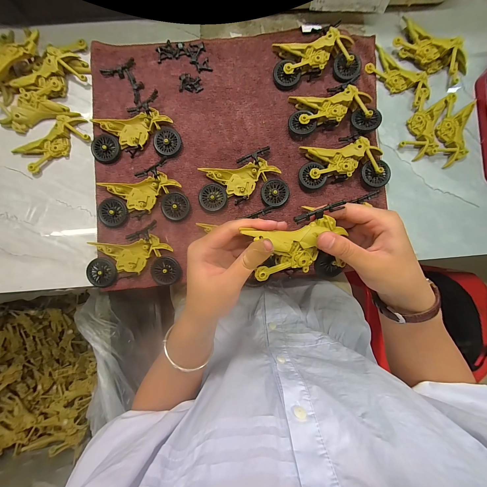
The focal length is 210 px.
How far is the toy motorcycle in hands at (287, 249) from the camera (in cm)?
19.8
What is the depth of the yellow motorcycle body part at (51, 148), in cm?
29.5
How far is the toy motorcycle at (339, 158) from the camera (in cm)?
28.5
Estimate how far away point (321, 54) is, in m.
0.276
